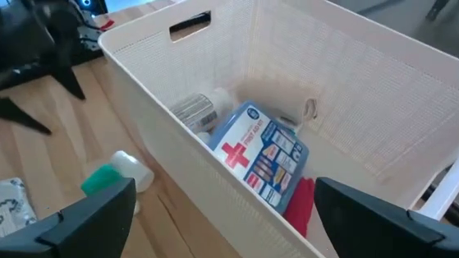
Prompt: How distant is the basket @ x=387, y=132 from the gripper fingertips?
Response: It's 15 inches.

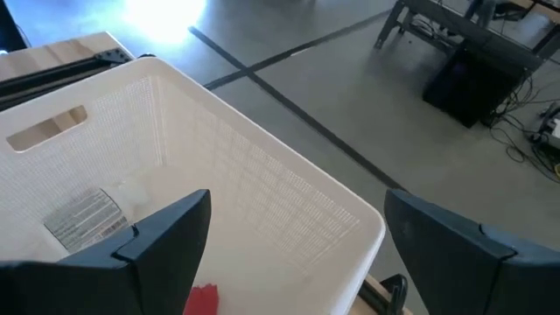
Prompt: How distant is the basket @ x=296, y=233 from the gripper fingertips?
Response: It's 12 inches.

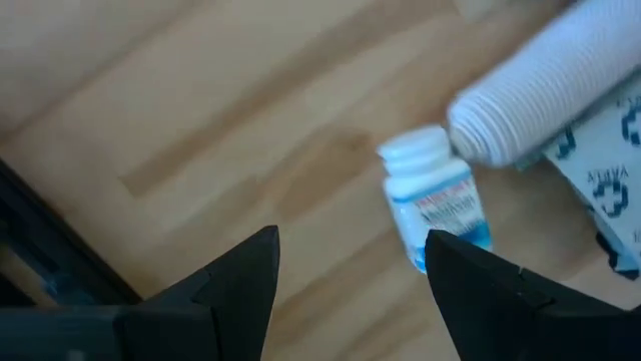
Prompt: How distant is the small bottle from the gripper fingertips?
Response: It's 4 inches.

